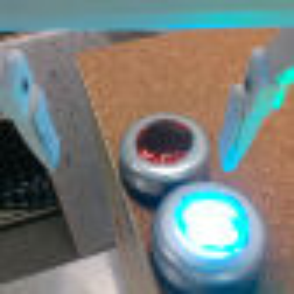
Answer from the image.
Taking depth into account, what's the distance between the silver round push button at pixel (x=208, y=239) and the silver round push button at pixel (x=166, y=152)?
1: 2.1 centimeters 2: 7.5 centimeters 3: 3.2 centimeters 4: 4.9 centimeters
2

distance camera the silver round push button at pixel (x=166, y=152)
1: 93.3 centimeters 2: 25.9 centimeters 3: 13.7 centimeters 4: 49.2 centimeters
2

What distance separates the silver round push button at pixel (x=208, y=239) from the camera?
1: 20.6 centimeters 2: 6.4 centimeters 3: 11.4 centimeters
1

